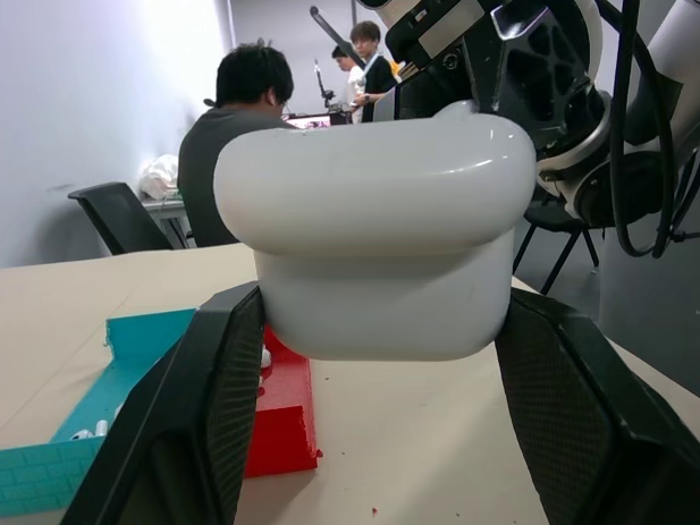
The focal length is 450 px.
How much distance lies between point 347,145 and the white case near 380,233, point to point? Give it in mm. A rough figure will do.
16 mm

What's the range from the camera to point 347,145?
Options: 52 mm | 77 mm
77 mm

Estimate depth: the white case near 380,233.
Options: 75 mm | 36 mm
75 mm

Give me the depth of point 430,406.
Options: 306 mm | 151 mm | 215 mm
306 mm

